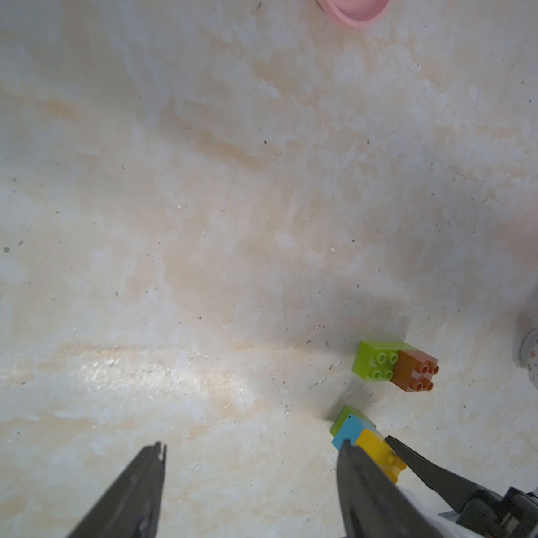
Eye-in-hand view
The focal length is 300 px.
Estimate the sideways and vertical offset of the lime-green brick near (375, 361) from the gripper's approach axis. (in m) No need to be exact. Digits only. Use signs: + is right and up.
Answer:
(0.12, -0.10)
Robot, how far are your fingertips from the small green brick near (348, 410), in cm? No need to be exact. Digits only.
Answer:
24
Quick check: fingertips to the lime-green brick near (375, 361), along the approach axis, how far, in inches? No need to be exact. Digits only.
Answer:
6
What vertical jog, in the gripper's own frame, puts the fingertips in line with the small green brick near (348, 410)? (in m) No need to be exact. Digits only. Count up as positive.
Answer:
-0.15
